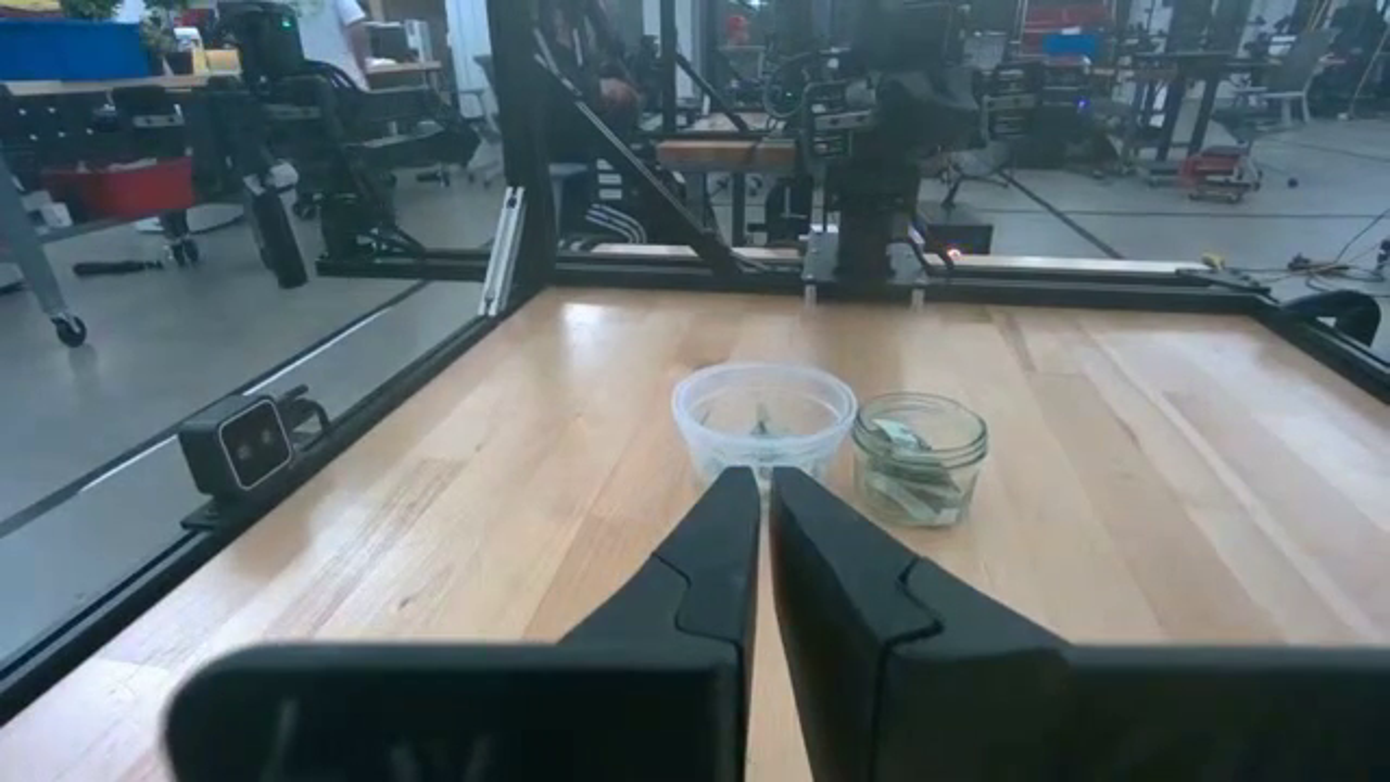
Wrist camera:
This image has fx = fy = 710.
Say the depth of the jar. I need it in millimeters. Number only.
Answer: 394
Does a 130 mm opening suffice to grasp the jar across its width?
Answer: Yes.
